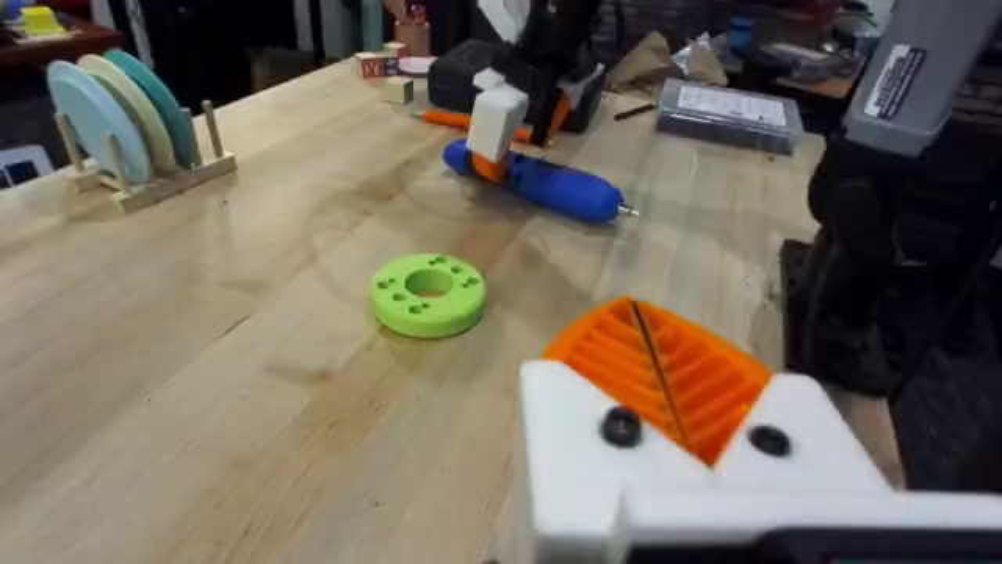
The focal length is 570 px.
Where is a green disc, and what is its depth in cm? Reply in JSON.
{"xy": [426, 290], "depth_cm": 45.7}
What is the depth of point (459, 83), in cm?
78.8
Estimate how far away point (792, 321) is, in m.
0.46
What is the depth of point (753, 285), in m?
0.51
